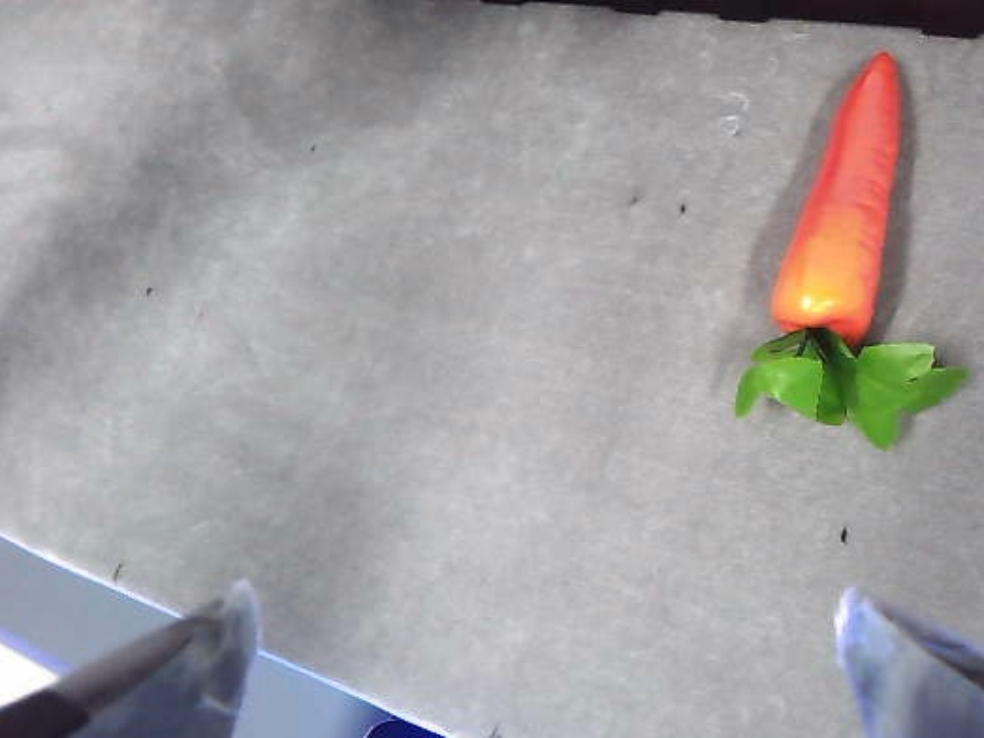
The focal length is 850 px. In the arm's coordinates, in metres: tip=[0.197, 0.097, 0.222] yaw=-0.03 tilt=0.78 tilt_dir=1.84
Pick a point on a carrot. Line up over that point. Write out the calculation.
Carrot: pixel (845, 198)
Where the gripper would land: (704, 710)
Error right in the image ≈ 0.071 m
Error up in the image ≈ 0.191 m
Image right, in the arm's axes = (cos(yaw), sin(yaw)) = (cos(-0.03), sin(-0.03)) = (1.000, -0.030)
Image up, in the arm's axes = (-sin(yaw), cos(yaw)) = (0.030, 1.000)
Move = error right × image right + error up × image up = 0.071 × (1.000, -0.030) + 0.191 × (0.030, 1.000) = (0.077, 0.189) m
New position = tip + move = (0.197, 0.097) + (0.077, 0.189) = (0.274, 0.286) m
Distance to move = √(0.077² + 0.189²) = 0.204 m
Lined up to begin with (within 0.02 m)? 0.204 ≥ 0.02, so no
